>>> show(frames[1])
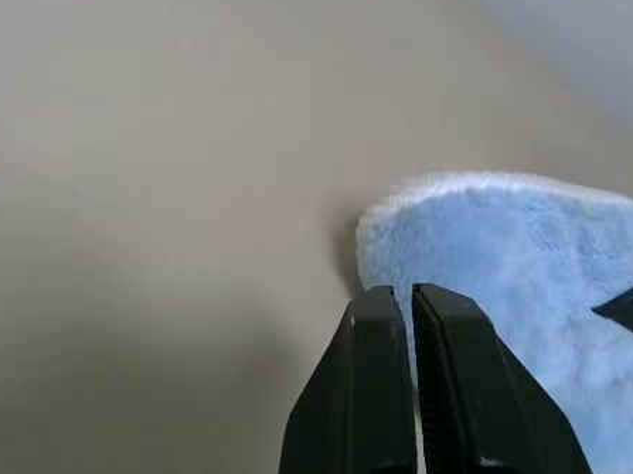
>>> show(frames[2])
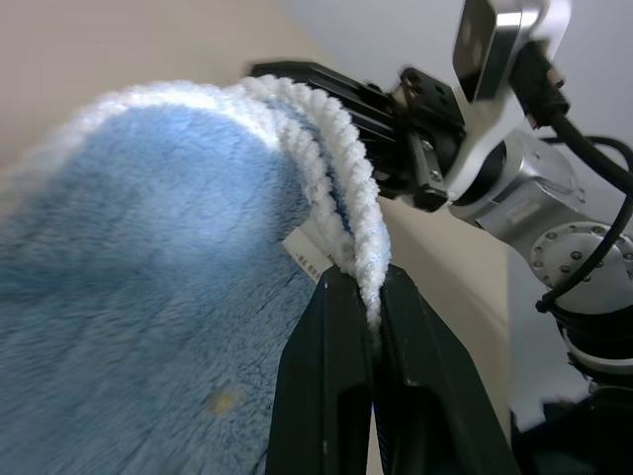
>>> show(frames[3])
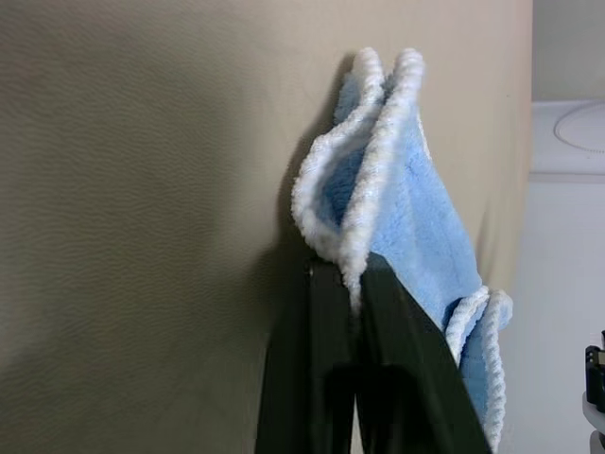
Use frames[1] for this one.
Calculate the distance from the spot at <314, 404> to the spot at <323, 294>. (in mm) I get 99 mm.
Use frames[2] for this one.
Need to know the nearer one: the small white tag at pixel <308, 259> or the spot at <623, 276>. The small white tag at pixel <308, 259>.
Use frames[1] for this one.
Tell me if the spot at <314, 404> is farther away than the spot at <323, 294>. no
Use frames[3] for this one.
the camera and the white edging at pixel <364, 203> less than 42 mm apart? no
